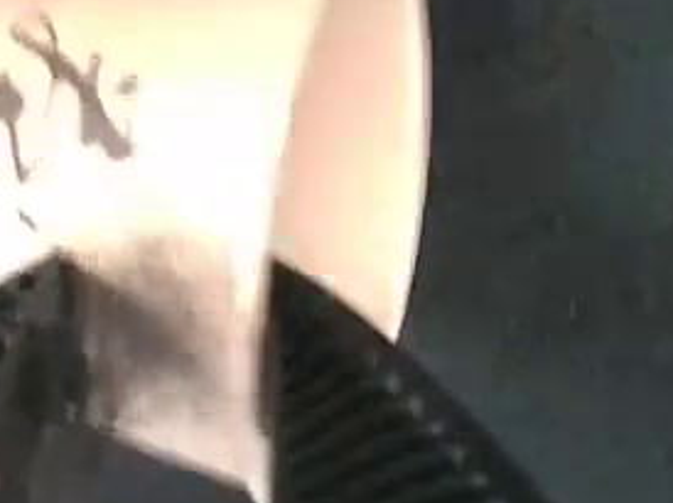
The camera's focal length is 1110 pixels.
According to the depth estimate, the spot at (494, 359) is 211 millimetres from the camera.
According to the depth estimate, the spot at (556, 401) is 216 millimetres from the camera.
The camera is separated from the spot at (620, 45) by 174 millimetres.
